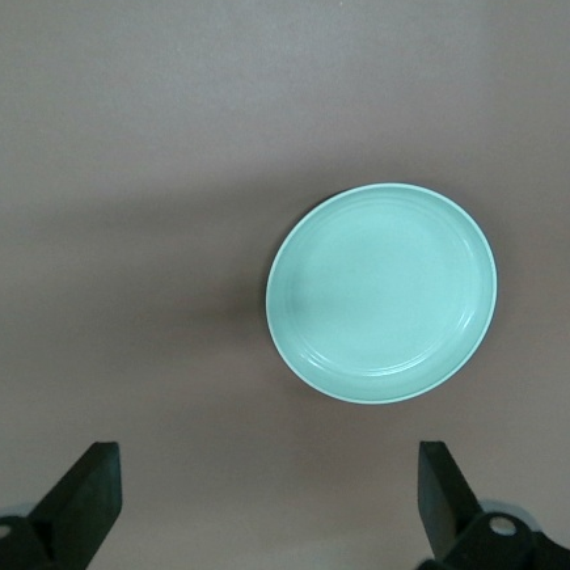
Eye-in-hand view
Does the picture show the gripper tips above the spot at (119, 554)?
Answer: Yes
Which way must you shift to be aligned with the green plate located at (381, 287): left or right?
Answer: Right
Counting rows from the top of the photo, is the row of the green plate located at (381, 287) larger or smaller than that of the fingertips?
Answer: Smaller
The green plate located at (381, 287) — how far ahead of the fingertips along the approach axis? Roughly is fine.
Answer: 0.28 m
